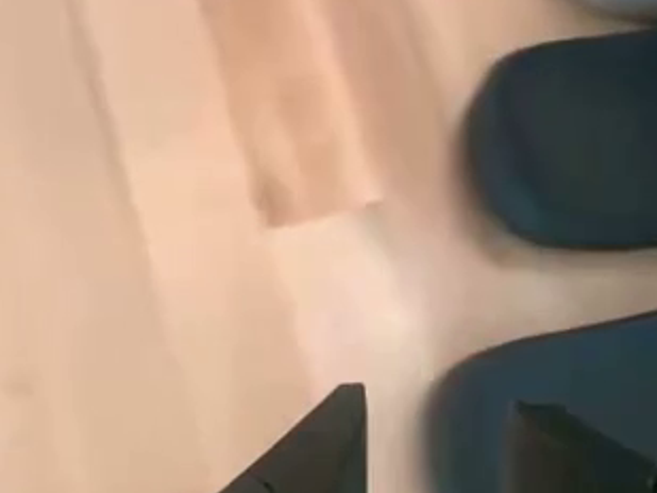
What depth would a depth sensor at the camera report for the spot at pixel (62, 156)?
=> 10.1 inches, roughly.
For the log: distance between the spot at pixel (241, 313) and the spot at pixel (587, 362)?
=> It's about 4.7 inches.
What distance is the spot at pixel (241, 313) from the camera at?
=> I'd say 9.6 inches.
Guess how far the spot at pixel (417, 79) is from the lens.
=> It's 10.7 inches away.
